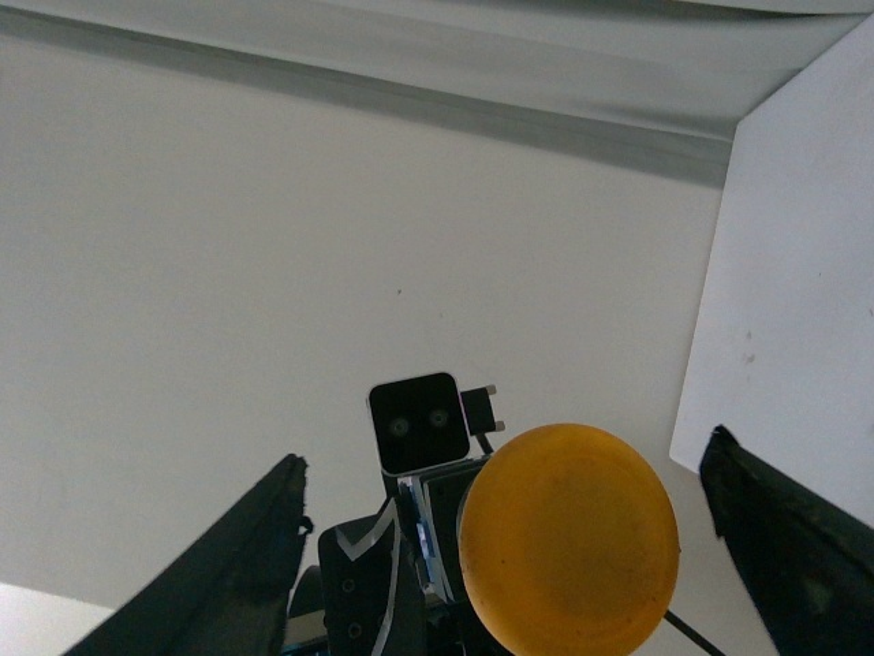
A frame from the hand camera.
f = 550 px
the yellow cap located at x=567, y=540 L/R: Right.
the yellow cap located at x=567, y=540 depth estimate: 88 millimeters.
